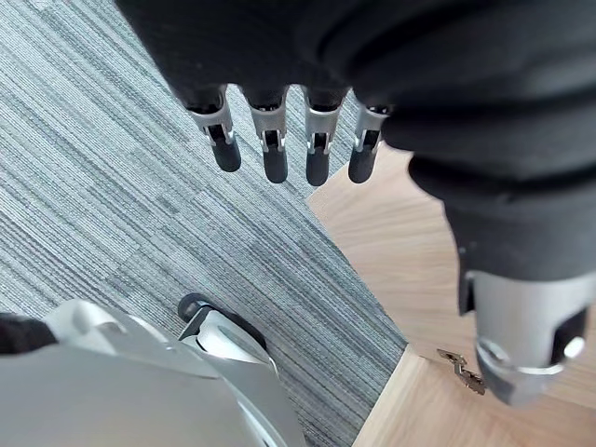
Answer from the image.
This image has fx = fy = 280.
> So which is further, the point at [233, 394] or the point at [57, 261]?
The point at [57, 261]
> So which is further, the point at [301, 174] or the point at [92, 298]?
The point at [301, 174]
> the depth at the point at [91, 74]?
Roughly 56.4 cm
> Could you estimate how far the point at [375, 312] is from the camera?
Roughly 68.0 cm
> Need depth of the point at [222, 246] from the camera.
Roughly 59.5 cm
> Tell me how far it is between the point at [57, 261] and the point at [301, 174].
Roughly 50.4 cm
